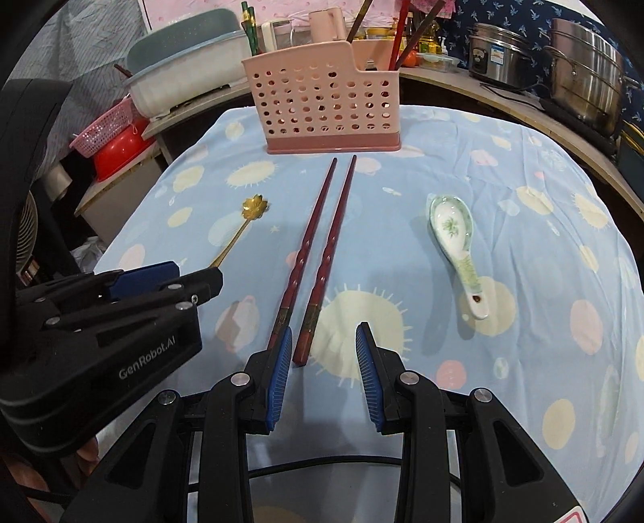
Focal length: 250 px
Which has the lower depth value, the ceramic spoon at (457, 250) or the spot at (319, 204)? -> The ceramic spoon at (457, 250).
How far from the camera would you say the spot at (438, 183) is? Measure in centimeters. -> 22.8 cm.
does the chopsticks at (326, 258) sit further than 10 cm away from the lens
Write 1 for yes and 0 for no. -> 1
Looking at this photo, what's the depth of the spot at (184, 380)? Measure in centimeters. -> 13.8 cm.
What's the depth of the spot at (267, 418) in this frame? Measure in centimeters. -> 6.6 cm.
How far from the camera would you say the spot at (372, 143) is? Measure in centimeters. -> 28.1 cm.
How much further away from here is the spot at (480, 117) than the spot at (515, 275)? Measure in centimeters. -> 16.8 cm.
